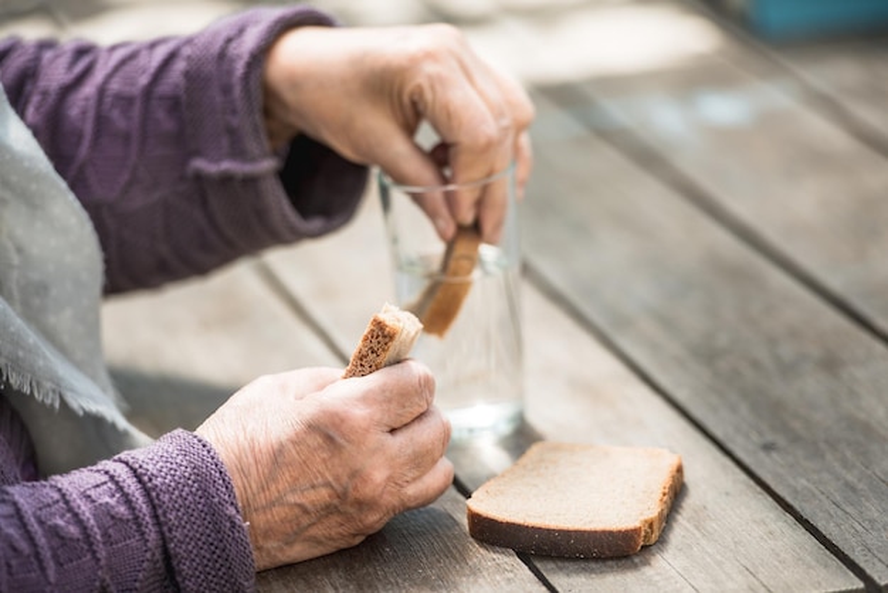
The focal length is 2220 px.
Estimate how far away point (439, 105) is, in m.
1.122
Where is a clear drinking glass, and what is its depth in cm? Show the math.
Pixel: (480, 314)
Opposite edges: (431, 189), (497, 433)
Span in pixels = √((497 - 431)² + (433 - 189)²) = 253 px
Actual span ≈ 13.0 cm
Distance from the camera = focal length × actual span / span in pixels = 2220 × 13.0 / 253 = 114.1 cm
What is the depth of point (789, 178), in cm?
143.6
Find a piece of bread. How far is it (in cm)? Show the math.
Pixel: (578, 501)
Opposite edges: (470, 515), (680, 487)
Span in pixels = √((680 - 470)² + (515 - 487)²) = 212 px
Actual span ≈ 10.0 cm
Distance from the camera = focal length × actual span / span in pixels = 2220 × 10.0 / 212 = 104.7 cm
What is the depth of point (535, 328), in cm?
126.8
